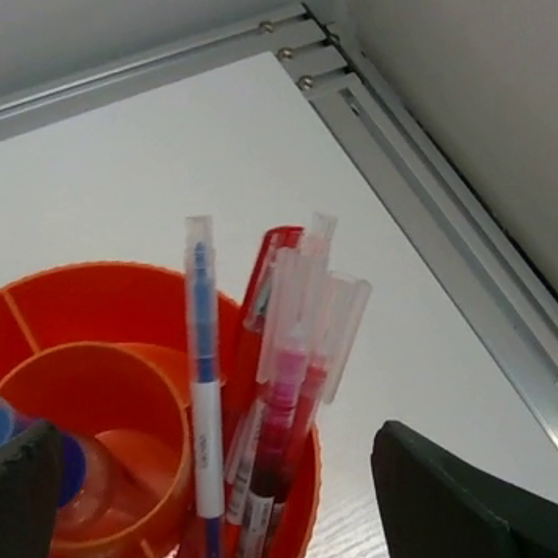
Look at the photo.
With pixel x growing to the right, is the metal rail at 502,305's x-coordinate smaller or larger than the gripper's in the camera image? Format: JSON Answer: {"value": "larger"}
After a horizontal flip of the image, would the metal rail at 502,305 sit on the left side of the blue-and-white pen at 206,415? Format: JSON Answer: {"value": "yes"}
Flicking between left and right images of a stereo camera here, which would appear to jump more: the metal rail at 502,305 or the blue-and-white pen at 206,415? Format: JSON Answer: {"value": "the blue-and-white pen"}
